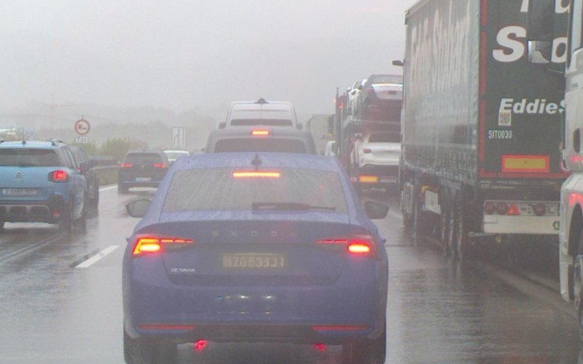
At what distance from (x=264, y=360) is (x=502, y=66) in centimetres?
1311

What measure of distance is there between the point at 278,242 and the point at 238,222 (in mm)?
279

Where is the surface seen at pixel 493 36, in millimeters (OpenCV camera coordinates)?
(2415, -1736, 26377)

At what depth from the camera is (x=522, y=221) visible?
26.5m

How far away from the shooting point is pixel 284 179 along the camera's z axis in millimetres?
13816

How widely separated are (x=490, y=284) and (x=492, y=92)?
228 centimetres

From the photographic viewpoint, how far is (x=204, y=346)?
13955 mm

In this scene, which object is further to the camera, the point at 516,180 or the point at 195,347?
the point at 516,180

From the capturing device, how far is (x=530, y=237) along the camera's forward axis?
2640 centimetres

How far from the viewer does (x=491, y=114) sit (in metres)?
26.3

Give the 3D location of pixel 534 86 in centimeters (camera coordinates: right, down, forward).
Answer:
(290, -114, 2632)

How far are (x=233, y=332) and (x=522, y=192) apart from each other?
42.8ft

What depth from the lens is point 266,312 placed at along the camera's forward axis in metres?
13.7

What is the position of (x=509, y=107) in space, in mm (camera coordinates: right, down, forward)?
(2587, -883, 26217)

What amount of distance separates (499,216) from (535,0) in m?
3.55

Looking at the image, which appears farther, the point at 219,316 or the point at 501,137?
the point at 501,137

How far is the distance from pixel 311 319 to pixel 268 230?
613 millimetres

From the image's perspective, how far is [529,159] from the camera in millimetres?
26386

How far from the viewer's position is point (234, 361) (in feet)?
45.2

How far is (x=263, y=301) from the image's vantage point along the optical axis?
13735mm
